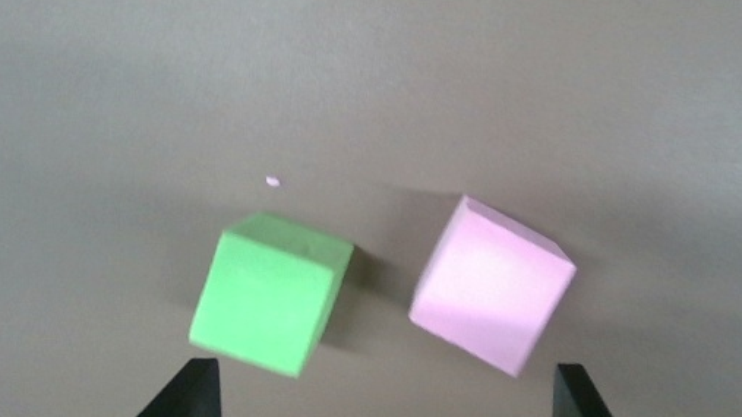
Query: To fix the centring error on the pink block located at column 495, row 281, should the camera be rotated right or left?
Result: Right
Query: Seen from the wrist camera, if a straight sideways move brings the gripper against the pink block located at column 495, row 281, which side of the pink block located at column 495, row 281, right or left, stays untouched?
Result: Right
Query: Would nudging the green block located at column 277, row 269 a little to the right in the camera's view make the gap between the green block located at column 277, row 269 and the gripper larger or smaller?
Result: Smaller
